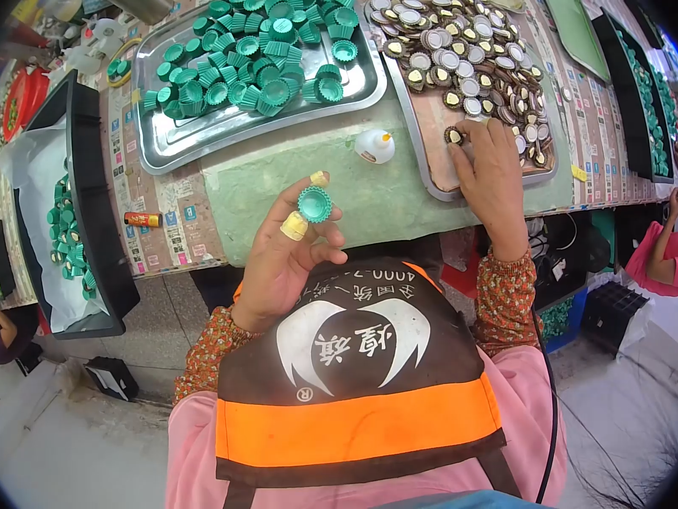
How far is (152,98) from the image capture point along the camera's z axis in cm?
25.8

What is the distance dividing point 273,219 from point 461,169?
0.22m

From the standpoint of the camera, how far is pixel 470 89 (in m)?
0.26

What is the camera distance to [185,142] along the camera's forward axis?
11.72 inches

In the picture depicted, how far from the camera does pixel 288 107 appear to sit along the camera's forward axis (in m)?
0.30

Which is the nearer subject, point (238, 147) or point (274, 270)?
point (274, 270)

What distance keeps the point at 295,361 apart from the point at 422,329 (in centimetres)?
12.9

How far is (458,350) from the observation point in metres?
0.23

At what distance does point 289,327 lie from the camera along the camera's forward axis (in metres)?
0.25

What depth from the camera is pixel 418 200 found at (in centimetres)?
32.6

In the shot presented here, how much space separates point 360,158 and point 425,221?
0.394 ft

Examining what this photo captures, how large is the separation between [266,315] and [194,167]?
228 millimetres

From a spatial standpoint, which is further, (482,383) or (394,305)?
(394,305)

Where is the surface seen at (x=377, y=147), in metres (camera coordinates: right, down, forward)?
(0.039, -0.107, 0.244)

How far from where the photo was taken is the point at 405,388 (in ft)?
0.66

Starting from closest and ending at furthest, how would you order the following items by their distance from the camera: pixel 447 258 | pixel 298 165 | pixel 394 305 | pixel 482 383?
pixel 482 383 → pixel 394 305 → pixel 298 165 → pixel 447 258

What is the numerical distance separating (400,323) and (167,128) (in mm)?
411

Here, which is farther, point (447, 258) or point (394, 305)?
point (447, 258)

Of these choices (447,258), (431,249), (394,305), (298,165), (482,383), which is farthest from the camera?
(447,258)

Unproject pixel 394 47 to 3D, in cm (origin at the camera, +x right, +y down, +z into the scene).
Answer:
(7.1, -25.6, 24.4)

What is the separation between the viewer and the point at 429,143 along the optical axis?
0.997 ft

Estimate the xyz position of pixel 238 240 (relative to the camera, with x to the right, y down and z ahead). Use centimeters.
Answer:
(-13.7, -1.9, 33.7)

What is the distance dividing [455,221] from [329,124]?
8.40 inches
